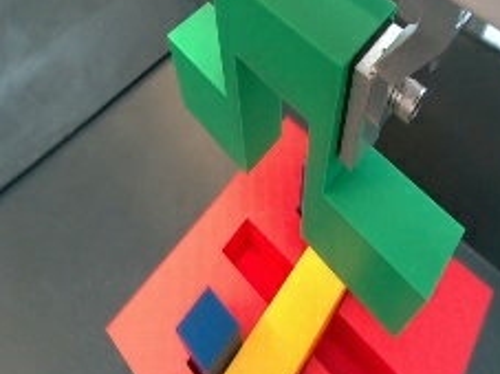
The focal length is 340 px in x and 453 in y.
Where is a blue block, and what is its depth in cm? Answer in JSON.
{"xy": [212, 335], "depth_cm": 22.1}
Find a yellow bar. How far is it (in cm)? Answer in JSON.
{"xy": [289, 331], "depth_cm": 24.9}
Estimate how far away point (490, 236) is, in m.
0.352
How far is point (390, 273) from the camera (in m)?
0.136
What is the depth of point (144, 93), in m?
0.468
